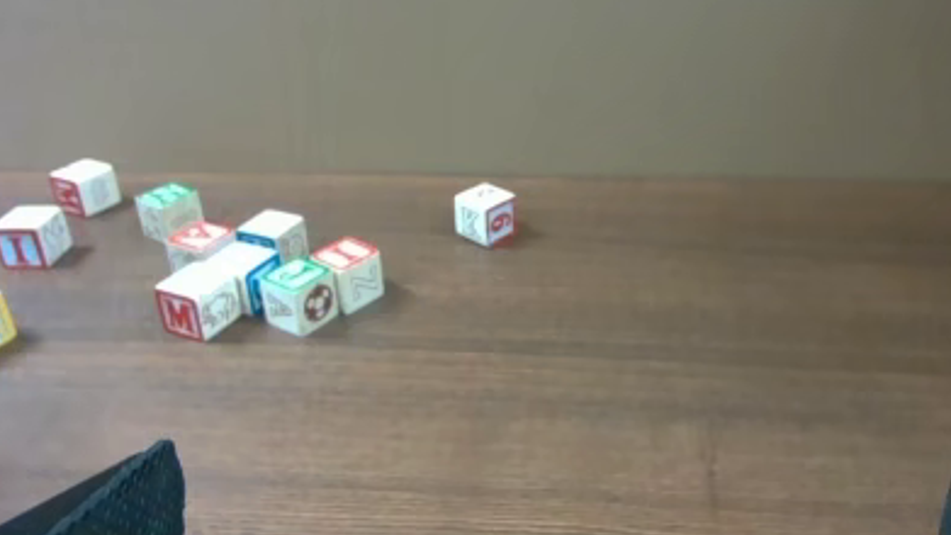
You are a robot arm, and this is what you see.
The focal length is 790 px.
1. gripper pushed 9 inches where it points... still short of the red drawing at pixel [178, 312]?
Yes
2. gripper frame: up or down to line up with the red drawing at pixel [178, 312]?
Move the gripper down.
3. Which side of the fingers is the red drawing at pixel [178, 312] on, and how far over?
Should be 8.4 inches to the left.
